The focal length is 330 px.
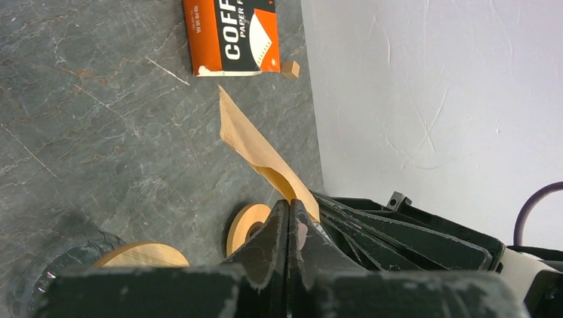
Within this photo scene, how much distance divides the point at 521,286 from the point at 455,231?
0.159 ft

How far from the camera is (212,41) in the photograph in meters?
0.403

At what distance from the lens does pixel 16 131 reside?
287mm

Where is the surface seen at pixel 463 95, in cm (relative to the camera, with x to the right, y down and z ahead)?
(35.3, -12.3, 61.8)

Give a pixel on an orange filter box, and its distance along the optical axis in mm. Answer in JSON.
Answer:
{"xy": [229, 26], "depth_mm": 416}

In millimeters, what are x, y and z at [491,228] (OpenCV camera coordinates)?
(453, 151, 682)

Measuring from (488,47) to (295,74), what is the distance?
35.0 centimetres

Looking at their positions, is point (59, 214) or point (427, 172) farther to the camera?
point (427, 172)

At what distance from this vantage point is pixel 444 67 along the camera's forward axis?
2.024 feet

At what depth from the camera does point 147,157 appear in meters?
0.394

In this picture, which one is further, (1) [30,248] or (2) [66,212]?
(2) [66,212]

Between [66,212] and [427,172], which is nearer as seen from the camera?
[66,212]

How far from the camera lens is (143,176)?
0.392 metres

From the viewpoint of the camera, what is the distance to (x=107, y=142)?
353 mm

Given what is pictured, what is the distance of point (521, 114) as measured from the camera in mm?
580

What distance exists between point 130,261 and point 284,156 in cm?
41.7

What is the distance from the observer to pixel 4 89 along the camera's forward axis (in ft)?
0.912

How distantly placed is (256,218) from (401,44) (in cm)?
44.3
